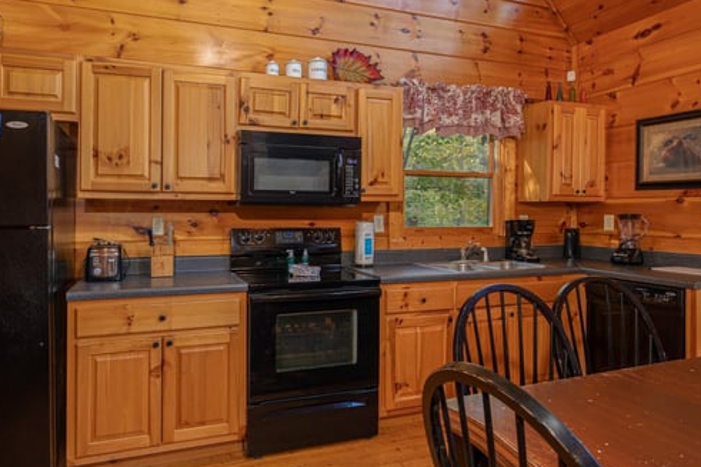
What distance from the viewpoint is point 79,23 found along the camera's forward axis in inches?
106

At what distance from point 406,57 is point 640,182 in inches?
74.6

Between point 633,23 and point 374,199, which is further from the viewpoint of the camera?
point 633,23

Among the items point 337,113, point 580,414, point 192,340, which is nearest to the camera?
point 580,414

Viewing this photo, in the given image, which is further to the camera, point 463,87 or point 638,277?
point 463,87

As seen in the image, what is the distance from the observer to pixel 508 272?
315 cm

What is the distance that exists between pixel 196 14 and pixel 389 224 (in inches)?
72.9

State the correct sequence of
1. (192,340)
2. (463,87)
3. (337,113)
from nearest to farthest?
(192,340), (337,113), (463,87)

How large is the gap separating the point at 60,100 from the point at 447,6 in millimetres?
2722

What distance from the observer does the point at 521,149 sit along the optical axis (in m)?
3.95

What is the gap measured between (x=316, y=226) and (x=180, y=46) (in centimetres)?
139

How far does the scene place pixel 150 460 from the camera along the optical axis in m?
2.35

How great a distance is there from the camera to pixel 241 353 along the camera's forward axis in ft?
8.13

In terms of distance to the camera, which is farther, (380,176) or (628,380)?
(380,176)

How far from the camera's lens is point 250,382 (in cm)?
247

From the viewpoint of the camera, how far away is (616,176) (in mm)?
3922

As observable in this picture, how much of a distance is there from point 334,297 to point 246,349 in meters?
0.53

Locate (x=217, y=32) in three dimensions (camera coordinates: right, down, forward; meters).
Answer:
(-0.84, -1.26, 3.01)

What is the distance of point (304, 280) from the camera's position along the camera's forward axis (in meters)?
2.62

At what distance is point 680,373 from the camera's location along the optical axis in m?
1.58

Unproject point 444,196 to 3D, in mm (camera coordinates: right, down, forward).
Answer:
(686, -280, 3759)

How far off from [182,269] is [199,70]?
115 centimetres

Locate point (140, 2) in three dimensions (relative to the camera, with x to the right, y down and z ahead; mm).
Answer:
(-1257, -1377, 2826)
